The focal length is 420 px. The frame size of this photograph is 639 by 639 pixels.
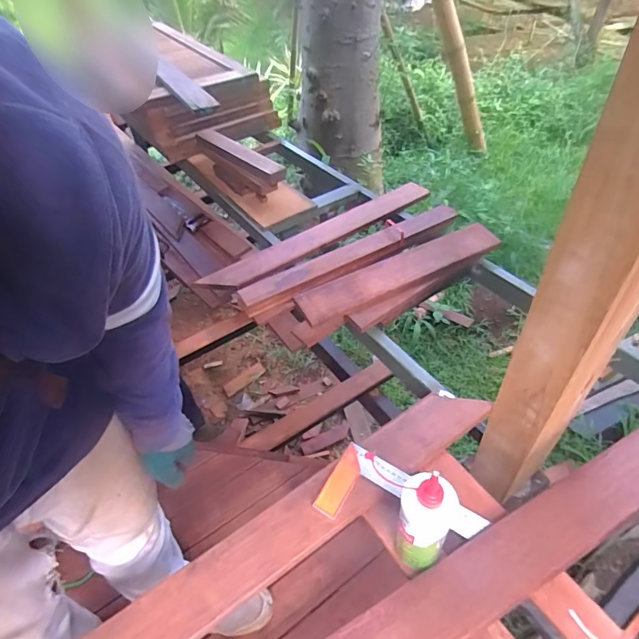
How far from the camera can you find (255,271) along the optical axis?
1.046m

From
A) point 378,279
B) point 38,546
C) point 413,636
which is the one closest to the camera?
point 413,636

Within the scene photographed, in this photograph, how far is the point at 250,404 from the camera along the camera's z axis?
201.6 centimetres

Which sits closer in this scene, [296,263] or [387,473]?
[387,473]

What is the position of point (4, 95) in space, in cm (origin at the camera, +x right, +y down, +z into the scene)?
(-13.1, -9.3, 17.6)

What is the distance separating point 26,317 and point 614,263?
522 mm

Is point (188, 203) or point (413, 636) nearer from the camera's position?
point (413, 636)

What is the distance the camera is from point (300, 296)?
0.897 m

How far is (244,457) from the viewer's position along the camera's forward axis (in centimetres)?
112.8

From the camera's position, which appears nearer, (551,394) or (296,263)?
(551,394)

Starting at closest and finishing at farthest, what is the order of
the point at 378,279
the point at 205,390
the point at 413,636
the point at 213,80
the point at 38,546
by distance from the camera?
the point at 413,636
the point at 38,546
the point at 378,279
the point at 213,80
the point at 205,390

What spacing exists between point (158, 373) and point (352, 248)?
646 mm

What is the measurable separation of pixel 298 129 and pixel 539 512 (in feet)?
7.448

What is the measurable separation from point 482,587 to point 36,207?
63.2 centimetres

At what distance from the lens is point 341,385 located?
4.238ft

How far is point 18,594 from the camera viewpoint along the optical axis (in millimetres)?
521

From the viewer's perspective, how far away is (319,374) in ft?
6.879

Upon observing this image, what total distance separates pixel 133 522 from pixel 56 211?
0.584 metres

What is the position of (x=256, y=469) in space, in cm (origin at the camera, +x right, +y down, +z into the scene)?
(-16.5, 39.1, 110.1)

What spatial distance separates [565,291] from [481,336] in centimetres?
175.3

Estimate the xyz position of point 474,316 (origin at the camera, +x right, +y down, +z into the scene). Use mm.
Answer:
(826, -15, 2241)

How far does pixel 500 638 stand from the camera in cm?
53.4

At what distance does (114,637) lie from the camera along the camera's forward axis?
1.816 ft
